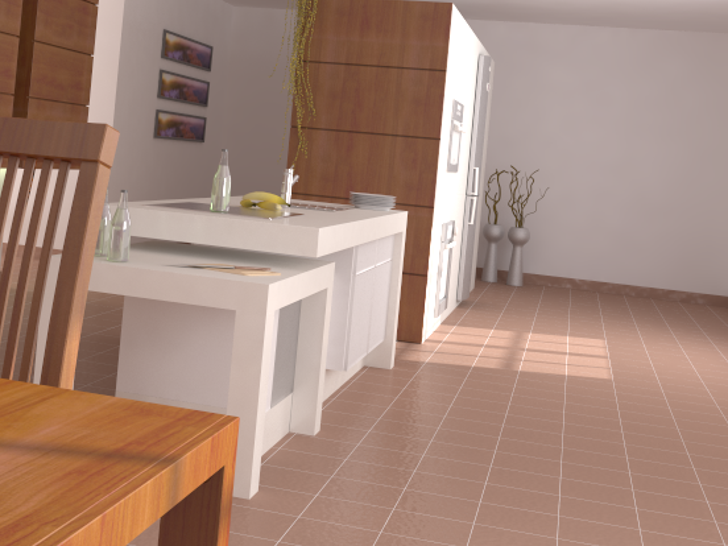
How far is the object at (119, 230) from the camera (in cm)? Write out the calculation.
Endpoints: (124, 190), (118, 262)
True size ≈ 23.1 cm
Size in the image = √((124 - 118)² + (262 - 190)²) = 72 px
Focal length ≈ 1170 px
Depth = focal length × true size / size in the image = 1170 × 23.1 / 72 = 375.4 cm
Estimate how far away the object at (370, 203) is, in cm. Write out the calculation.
Endpoints: (351, 204), (395, 202)
True size ≈ 21.9 cm
Size in the image = √((395 - 351)² + (204 - 202)²) = 44 px
Depth = focal length × true size / size in the image = 1170 × 21.9 / 44 = 582.3 cm
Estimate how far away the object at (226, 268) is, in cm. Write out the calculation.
Endpoints: (181, 265), (270, 270)
True size ≈ 28.8 cm
Size in the image = √((270 - 181)² + (270 - 265)²) = 89 px
Depth = focal length × true size / size in the image = 1170 × 28.8 / 89 = 378.6 cm
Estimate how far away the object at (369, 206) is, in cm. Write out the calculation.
Endpoints: (350, 205), (394, 206)
True size ≈ 21.9 cm
Size in the image = √((394 - 350)² + (206 - 205)²) = 44 px
Depth = focal length × true size / size in the image = 1170 × 21.9 / 44 = 582.3 cm
